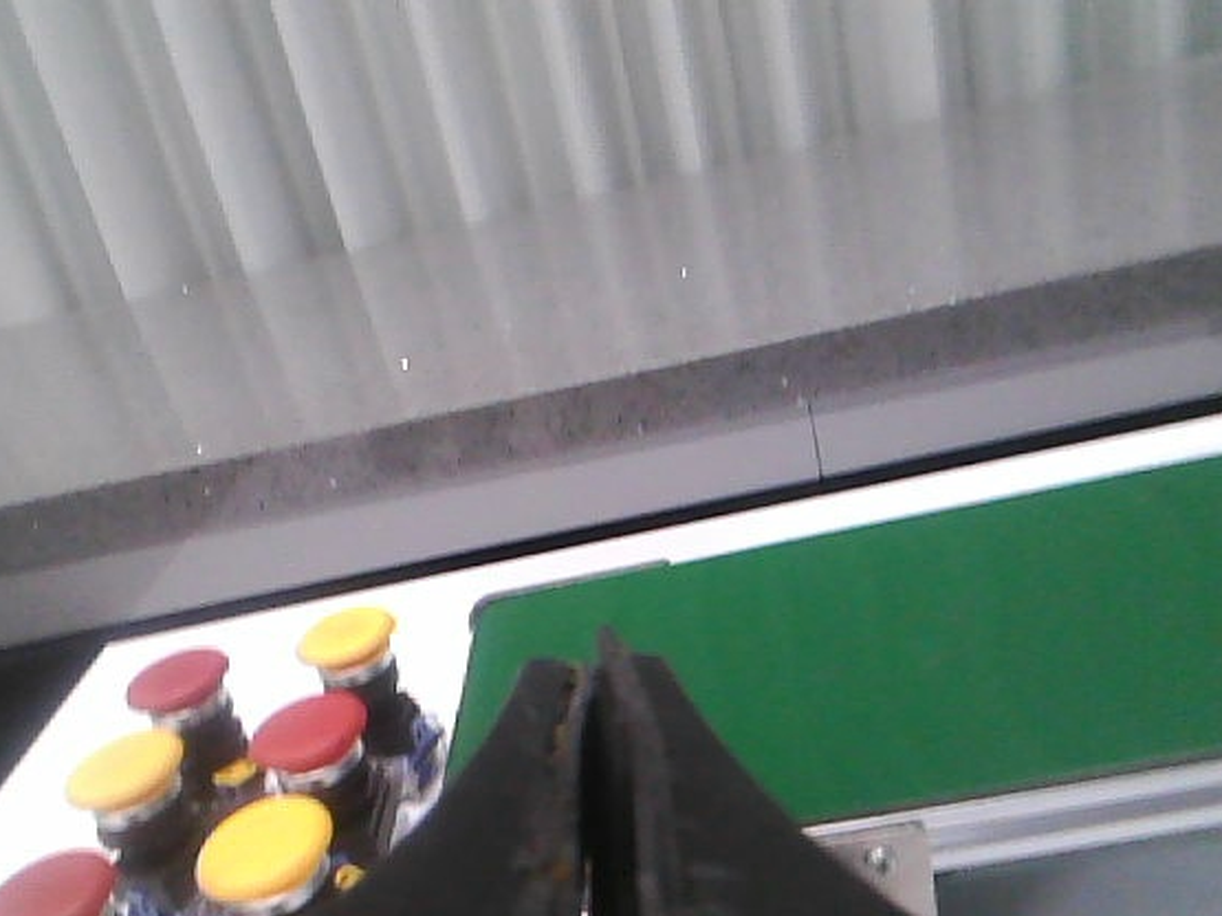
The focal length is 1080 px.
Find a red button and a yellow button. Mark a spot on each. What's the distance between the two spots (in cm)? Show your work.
Red button: pixel (51, 901), depth: about 30.4 cm
Yellow button: pixel (267, 848), depth: about 30.6 cm
Offset in the image plane: about 6.1 cm
Depth offset = 30.6 - 30.4 = 0.2 cm
Distance = sqrt(offset in the image plane^2 + depth offset^2) = sqrt(6.1^2 + 0.2^2) = 6.1 cm
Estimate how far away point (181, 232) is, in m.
1.050
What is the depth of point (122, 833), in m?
0.356
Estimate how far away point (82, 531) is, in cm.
59.7
